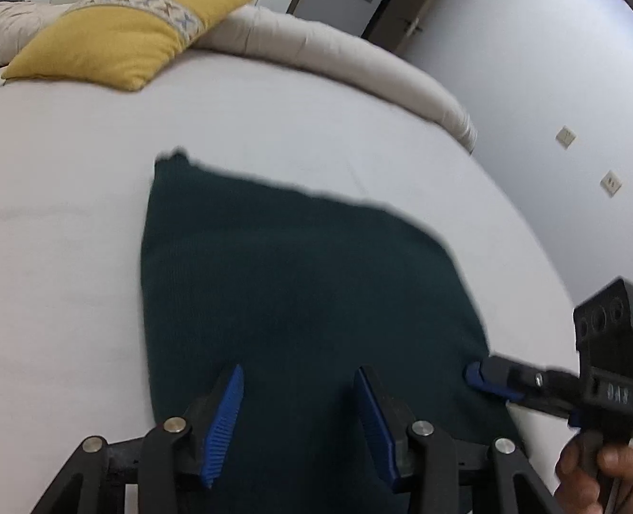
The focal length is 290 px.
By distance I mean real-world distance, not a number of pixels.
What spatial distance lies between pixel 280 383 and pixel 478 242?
373mm

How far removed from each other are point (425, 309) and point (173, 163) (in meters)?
0.214

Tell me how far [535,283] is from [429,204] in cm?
25.9

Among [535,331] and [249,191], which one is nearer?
[249,191]

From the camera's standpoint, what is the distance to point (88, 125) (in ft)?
0.773

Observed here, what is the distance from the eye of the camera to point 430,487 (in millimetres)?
46

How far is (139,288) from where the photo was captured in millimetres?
154

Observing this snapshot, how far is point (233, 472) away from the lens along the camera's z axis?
85 millimetres

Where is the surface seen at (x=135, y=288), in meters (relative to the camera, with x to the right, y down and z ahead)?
(-0.110, 0.017, 0.153)

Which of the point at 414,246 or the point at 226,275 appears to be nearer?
the point at 226,275

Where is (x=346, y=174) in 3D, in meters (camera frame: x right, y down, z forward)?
(0.036, -0.098, 0.338)

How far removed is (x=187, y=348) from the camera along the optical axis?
0.114m

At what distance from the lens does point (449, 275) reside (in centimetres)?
22.1

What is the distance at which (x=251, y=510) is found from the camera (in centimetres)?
7.6

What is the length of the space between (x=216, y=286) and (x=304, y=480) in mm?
97

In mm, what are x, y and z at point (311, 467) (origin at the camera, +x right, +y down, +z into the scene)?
(-1, 83, 94)

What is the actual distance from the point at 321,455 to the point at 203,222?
140mm

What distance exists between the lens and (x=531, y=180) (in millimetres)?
1171

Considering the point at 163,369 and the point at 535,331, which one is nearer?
the point at 163,369

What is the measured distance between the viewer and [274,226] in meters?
0.182

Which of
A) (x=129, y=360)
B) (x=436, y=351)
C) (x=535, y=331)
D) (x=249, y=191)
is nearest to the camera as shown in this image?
(x=129, y=360)

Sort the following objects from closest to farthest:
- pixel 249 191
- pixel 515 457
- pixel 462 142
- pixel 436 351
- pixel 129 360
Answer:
pixel 515 457 → pixel 129 360 → pixel 436 351 → pixel 249 191 → pixel 462 142

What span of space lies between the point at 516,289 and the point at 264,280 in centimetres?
38.0
